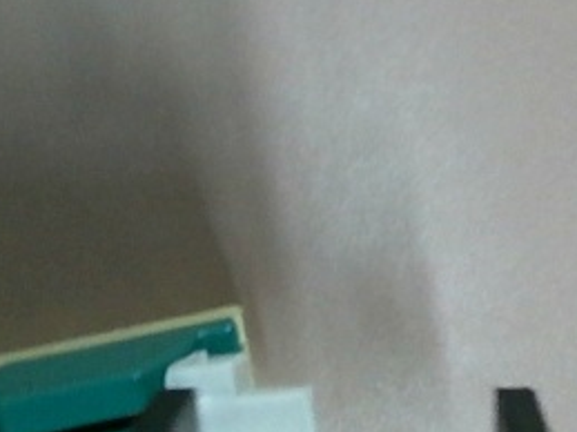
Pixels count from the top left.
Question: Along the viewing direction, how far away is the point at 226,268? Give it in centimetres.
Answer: 22.2

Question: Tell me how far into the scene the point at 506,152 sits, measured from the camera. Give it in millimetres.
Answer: 223

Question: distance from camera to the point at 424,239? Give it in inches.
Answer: 8.8

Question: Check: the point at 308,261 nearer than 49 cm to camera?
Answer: Yes

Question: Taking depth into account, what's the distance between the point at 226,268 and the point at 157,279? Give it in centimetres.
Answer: 1.7

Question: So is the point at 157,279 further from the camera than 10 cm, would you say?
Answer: Yes

